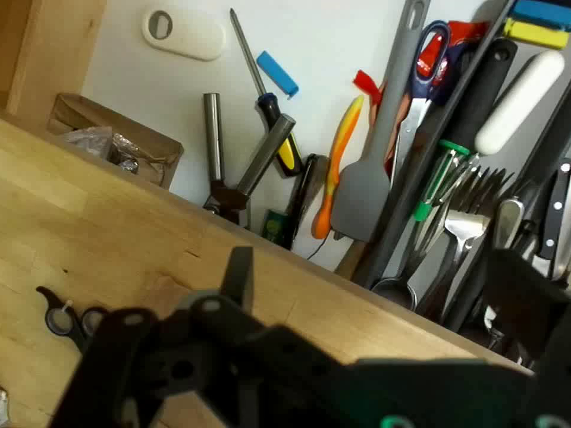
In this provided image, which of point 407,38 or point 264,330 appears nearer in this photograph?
point 264,330

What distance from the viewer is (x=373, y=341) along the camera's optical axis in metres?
0.327

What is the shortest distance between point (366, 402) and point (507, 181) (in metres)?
0.438

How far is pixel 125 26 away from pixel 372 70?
291 mm

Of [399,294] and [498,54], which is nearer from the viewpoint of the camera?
[498,54]

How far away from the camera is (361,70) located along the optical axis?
0.470 metres

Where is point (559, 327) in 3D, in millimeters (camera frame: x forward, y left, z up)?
(97, -61, -25)

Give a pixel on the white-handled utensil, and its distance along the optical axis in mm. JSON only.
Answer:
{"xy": [517, 107], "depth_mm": 421}

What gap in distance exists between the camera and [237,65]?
495 mm

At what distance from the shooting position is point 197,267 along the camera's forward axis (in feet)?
1.128

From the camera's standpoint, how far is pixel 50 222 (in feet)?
1.190

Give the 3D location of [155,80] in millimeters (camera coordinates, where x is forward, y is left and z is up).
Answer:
(517, 154, 158)

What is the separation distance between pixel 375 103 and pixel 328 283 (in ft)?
0.766

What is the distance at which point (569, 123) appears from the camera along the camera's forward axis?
16.54 inches

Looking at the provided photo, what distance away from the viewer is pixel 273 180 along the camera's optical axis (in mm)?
511

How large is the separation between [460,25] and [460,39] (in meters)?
0.013

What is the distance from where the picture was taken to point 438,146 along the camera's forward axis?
1.451 feet

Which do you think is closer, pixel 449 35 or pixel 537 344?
pixel 537 344

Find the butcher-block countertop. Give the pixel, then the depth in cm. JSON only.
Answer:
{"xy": [99, 238], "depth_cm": 35.6}
